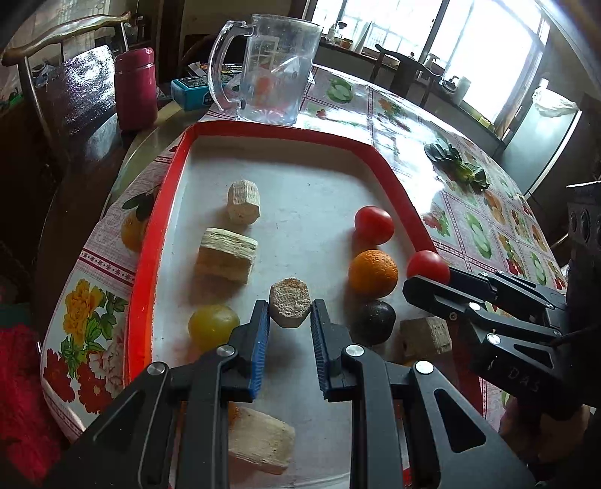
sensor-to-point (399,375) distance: 6.7 cm
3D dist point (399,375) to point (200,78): 42.1 cm
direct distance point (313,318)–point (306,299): 1.3 cm
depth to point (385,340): 12.9 cm
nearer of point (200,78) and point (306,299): Point (306,299)
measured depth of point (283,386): 11.2 cm
